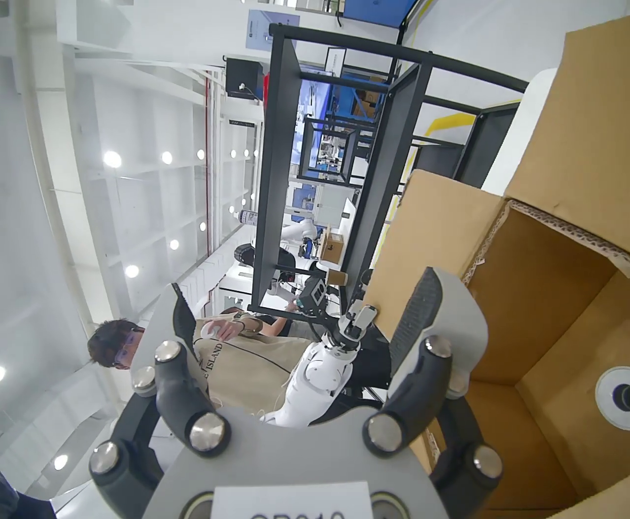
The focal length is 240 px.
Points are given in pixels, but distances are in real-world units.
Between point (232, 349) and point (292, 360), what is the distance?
241 mm

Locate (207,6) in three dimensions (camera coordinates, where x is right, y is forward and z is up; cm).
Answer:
(-126.1, 254.0, 299.1)

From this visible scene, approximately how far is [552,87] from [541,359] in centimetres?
29.3

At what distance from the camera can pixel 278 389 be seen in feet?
2.752

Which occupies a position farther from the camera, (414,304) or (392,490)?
(414,304)

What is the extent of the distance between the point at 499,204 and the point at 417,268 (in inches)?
4.40

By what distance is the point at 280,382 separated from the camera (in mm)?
857

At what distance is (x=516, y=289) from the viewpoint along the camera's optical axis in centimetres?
23.6

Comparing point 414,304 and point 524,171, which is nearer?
point 414,304

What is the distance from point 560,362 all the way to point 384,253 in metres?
0.238

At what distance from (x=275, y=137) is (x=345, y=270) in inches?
24.19

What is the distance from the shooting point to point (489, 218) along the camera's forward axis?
204mm

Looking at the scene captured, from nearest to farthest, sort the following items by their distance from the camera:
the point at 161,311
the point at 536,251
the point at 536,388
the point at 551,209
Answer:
the point at 161,311 → the point at 551,209 → the point at 536,251 → the point at 536,388

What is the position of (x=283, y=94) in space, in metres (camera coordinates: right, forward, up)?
(-0.084, 0.606, 0.427)

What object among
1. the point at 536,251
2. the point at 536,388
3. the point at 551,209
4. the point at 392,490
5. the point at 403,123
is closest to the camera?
the point at 392,490

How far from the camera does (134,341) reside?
89.9cm

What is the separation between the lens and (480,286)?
0.782 ft

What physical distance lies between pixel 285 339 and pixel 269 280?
282mm

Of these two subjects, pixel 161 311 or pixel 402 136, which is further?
pixel 402 136

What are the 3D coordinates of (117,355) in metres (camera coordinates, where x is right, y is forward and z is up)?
(-0.752, 0.860, -0.370)

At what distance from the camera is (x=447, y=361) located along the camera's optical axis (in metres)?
0.070

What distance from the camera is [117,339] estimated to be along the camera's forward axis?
34.07 inches

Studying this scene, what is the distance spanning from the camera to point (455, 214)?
23.5 cm
